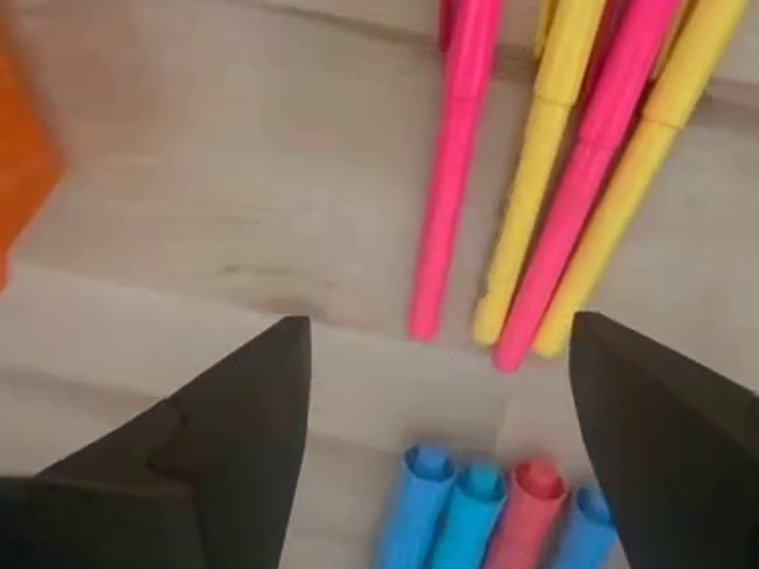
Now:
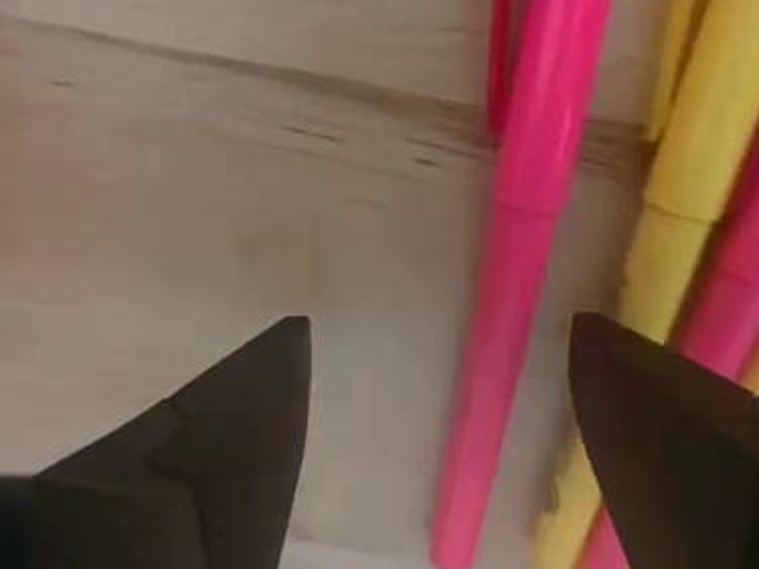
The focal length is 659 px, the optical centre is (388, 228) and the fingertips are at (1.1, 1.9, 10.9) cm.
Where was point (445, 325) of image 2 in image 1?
[419, 170]
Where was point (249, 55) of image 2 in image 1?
[304, 5]
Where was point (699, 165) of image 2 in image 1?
[563, 71]
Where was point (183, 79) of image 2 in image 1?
[268, 21]
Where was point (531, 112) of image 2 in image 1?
[463, 37]
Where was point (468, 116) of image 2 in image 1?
[431, 42]
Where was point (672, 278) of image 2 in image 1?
[550, 139]
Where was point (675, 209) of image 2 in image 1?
[551, 98]
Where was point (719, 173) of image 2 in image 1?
[575, 76]
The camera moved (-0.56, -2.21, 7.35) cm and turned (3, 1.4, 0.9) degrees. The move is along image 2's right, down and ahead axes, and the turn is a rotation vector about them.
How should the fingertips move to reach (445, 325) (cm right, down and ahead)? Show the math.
Match in image 1: (419, 170)
Lens distortion: small
Corrected for the turn = (419, 170) rotated by (-3, -1.4, -0.9) degrees = (402, 204)
Shift in y = 204 - 325 = -121 px
Pixels from centre = 204 - 228 = -24 px
Depth = (focal length · move down - pixels from centre · move ahead) / shift = (659 · (-2.21) - (-24) · 7.35) / (-121) = (-1456.39 - (-176.4)) / (-121) = -1279.99 / (-121) = 10.6 cm
Right of the camera = (x - centre x) · depth / focal length = (445 - 388) · 10.6 / 659 = 0.9 cm
Down from the camera = (y - centre y) · depth / focal length = (325 - 228) · 10.6 / 659 = 1.6 cm
From the fingertips = (right, down, depth) - fingertips = (0.9, 1.6, 10.6) - (1.1, 1.9, 10.9) = (-0.2, -0.3, -0.3) cm
Between the fingers? yes
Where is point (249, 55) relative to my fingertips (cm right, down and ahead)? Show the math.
Match in image 1: (304, 5)
Lens distortion: small
Corrected for the turn = (304, 5) rotated by (-3, -1.4, -0.9) degrees = (286, 44)
Shift in x = 286 - 249 = 37 px
Pixels from centre = 286 - 388 = -102 px
Depth = (focal length · move right - pixels from centre · move ahead) / shift = (659 · (-0.56) - (-102) · 7.35) / 37 = (-369.04 - (-749.7)) / 37 = 380.66 / 37 = 10.3 cm
Right of the camera = (x - centre x) · depth / focal length = (249 - 388) · 10.3 / 659 = -2.2 cm
Down from the camera = (y - centre y) · depth / focal length = (55 - 228) · 10.3 / 659 = -2.7 cm
From the fingertips = (right, down, depth) - fingertips = (-2.2, -2.7, 10.3) - (1.1, 1.9, 10.9) = (-3.3, -4.6, -0.6) cm
Between the fingers? no
